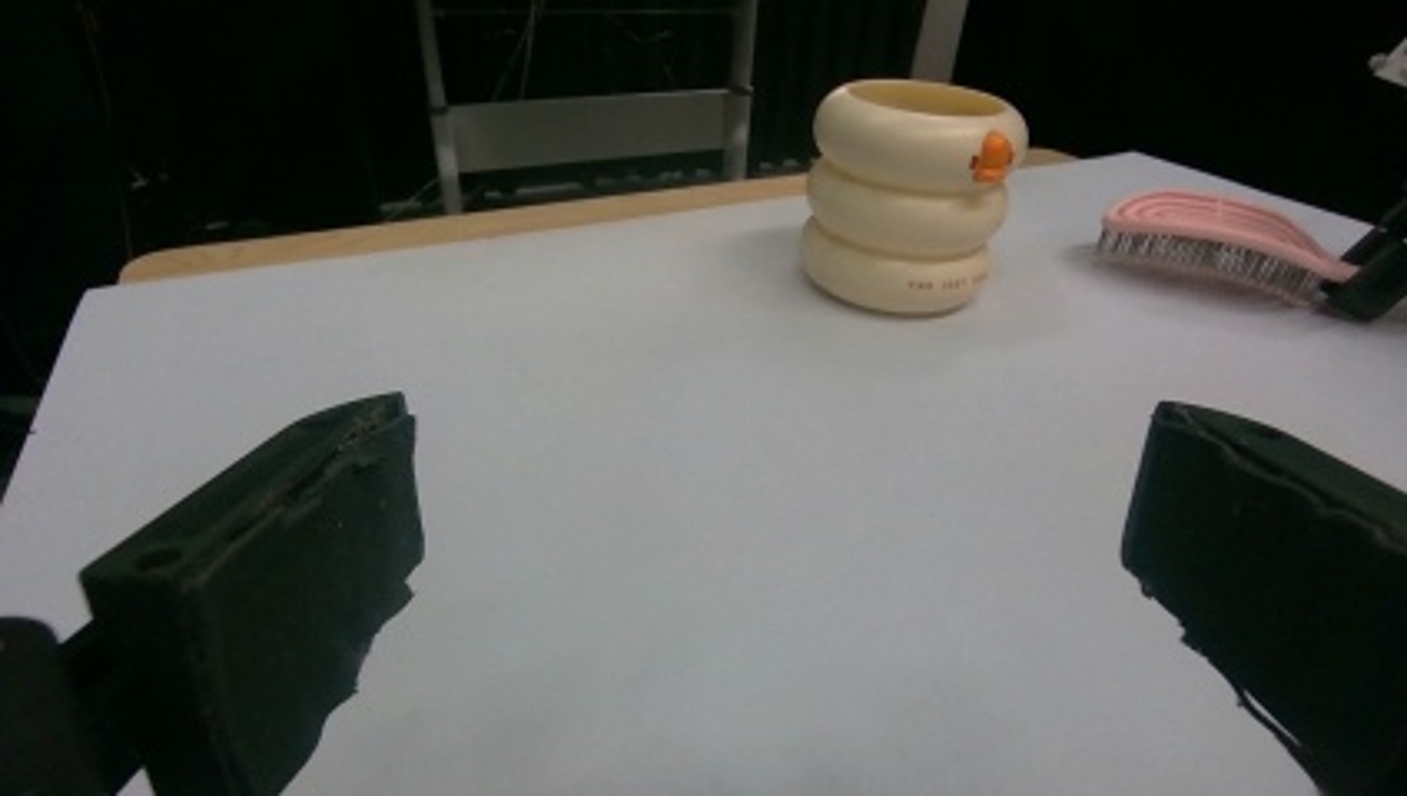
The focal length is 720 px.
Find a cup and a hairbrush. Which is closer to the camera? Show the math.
Cup: at (920, 197), depth: about 33.6 cm
Hairbrush: at (1216, 243), depth: about 41.4 cm
Compare the depths: 33.6 < 41.4
Closer to the camera: cup
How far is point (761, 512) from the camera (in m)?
0.248
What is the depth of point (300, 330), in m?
0.332
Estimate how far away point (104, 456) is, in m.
0.254
